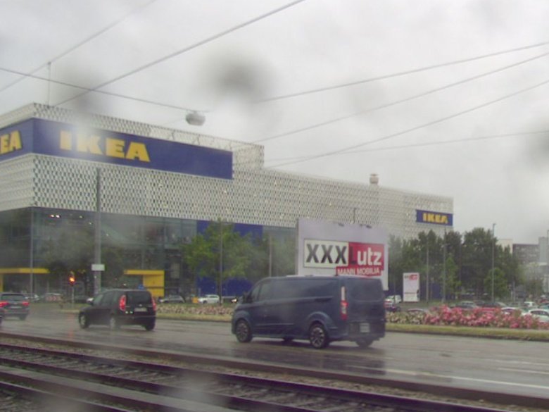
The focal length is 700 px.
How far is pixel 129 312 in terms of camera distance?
1050 inches

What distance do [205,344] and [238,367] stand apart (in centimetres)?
621

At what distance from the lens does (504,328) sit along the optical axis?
101 ft

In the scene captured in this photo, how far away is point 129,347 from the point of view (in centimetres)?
1751

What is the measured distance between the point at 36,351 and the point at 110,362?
12.4 ft

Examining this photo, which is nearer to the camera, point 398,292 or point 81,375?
point 81,375

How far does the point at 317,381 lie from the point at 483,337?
51.7ft

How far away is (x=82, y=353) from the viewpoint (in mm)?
17864

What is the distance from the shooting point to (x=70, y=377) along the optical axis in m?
13.2

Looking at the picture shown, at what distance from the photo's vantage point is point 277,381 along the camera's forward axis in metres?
11.1

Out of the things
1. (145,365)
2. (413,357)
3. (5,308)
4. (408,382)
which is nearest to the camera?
(408,382)

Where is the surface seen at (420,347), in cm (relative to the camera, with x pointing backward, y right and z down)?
(-1896, 406, 381)

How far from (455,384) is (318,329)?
8640 millimetres

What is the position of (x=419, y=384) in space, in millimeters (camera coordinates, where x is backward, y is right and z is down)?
(-10490, 2244, 2663)

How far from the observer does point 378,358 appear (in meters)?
15.5

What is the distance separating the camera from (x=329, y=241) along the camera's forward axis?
44091mm

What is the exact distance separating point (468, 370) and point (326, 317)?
5.82 metres

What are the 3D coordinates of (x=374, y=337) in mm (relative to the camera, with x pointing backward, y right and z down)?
(-17724, 2567, 3275)

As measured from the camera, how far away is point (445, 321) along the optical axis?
33.4m

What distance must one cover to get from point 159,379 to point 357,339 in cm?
637

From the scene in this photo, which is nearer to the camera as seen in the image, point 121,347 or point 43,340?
point 121,347

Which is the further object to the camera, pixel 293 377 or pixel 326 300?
pixel 326 300

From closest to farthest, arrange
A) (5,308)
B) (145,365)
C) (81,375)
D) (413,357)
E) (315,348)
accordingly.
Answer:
(81,375)
(145,365)
(413,357)
(315,348)
(5,308)
